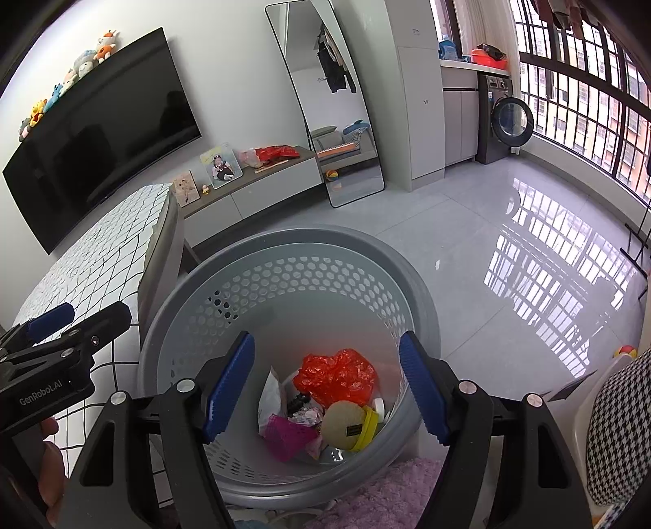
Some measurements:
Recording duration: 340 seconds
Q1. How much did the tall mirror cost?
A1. I can't tell the mirror's price from a photo.

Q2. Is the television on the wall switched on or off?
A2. It looks off

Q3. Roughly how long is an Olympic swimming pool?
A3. 50 metres

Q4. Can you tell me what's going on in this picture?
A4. A black gripper with blue pads is held over a grey bin with some rubbish in it, in a bright room with a bed, a wall-mounted TV, a tall mirror and a washing machine.

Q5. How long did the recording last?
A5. 340 seconds

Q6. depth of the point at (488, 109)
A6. Roughly 131.7 cm.

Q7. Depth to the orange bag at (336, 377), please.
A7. It's about 33.1 cm away.

